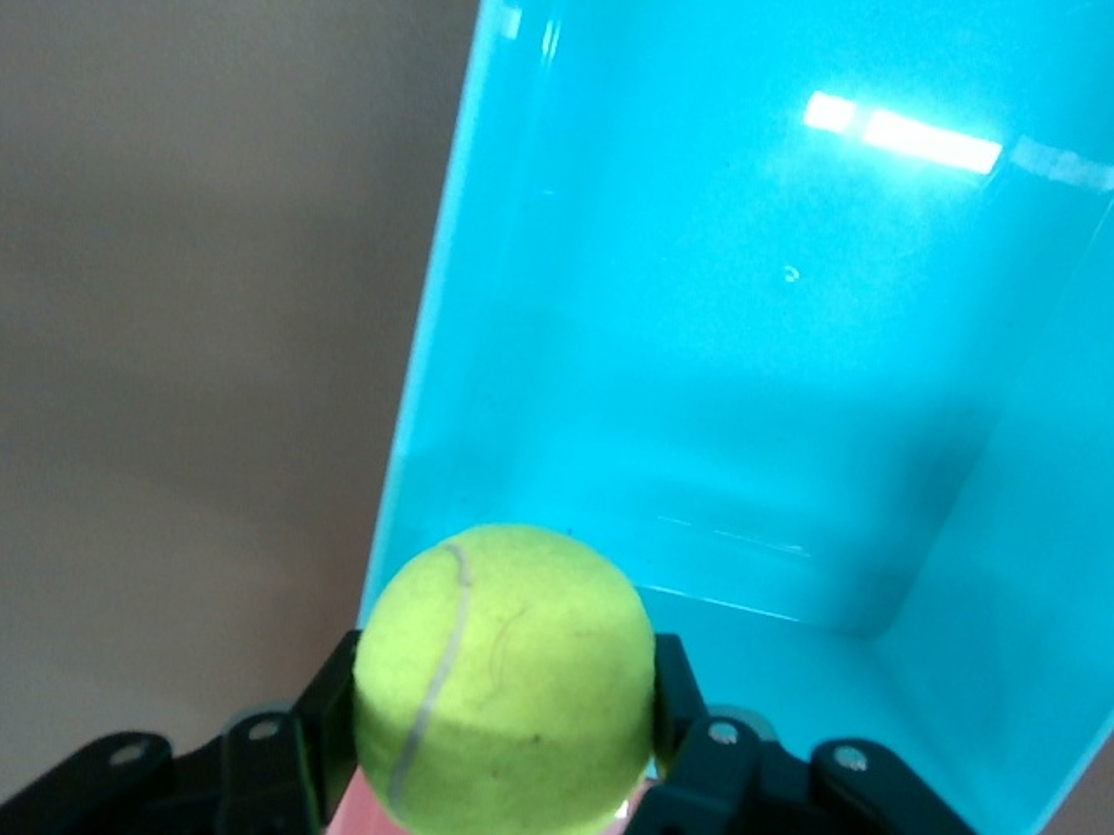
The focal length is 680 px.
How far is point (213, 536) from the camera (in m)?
0.31
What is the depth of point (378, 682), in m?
0.13
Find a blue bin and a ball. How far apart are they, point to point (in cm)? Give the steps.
Blue bin: pixel (768, 322), depth ≈ 27.6 cm
Ball: pixel (505, 670), depth ≈ 12.3 cm
Offset in the image plane ≈ 12.8 cm
Depth offset = 27.6 − 12.3 = 15.3 cm
Straight-line distance = √(offset in the image plane² + depth offset²) = √(12.8² + 15.3²) = 19.9 cm
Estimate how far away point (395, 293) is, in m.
0.27
